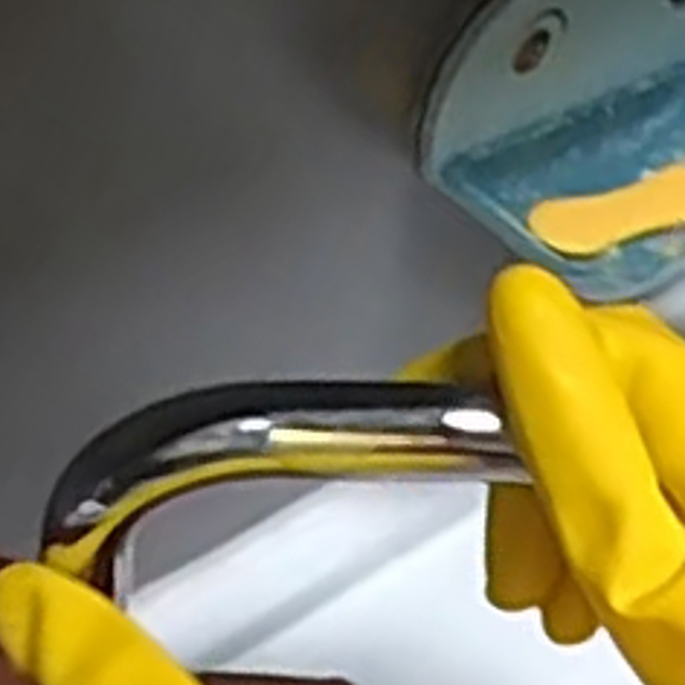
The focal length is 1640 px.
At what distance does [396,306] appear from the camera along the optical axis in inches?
21.79

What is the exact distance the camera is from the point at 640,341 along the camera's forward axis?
1.185ft

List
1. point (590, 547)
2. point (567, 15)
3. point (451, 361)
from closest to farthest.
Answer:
point (590, 547)
point (451, 361)
point (567, 15)

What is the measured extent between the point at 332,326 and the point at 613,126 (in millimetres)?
124

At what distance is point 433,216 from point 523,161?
0.036m

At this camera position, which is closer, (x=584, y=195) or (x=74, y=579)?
(x=74, y=579)

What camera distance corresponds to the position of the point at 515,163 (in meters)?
0.557

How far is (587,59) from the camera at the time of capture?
1.814ft

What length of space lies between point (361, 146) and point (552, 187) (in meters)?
0.067

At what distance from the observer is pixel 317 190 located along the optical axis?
55.2 centimetres

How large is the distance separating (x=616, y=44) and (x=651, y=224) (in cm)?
6.3

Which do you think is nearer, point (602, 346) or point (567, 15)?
point (602, 346)

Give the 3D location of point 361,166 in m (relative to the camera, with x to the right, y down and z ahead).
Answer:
(0.006, -0.060, 0.557)

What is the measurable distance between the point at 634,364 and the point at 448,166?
0.183 m

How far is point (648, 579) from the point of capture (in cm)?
33.8

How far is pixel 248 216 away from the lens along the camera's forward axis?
546mm

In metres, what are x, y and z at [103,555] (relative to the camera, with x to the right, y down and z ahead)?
(-0.057, 0.051, 0.392)

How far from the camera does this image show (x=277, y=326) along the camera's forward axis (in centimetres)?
54.1

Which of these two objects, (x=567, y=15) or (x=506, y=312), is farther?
(x=567, y=15)

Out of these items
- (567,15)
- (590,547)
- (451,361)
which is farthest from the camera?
(567,15)

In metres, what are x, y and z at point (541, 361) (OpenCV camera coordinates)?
(0.043, 0.004, 0.353)

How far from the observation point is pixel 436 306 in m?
0.555

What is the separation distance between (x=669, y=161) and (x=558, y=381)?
254 mm
